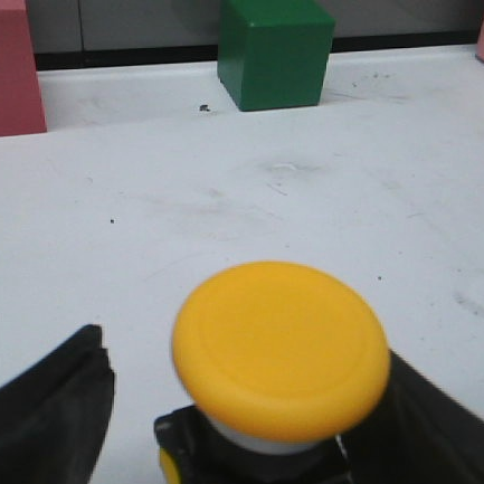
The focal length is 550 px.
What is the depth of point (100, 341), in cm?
10.8
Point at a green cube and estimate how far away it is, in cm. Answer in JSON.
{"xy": [274, 41], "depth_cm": 28.3}
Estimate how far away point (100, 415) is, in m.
0.107
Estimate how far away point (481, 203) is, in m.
0.259
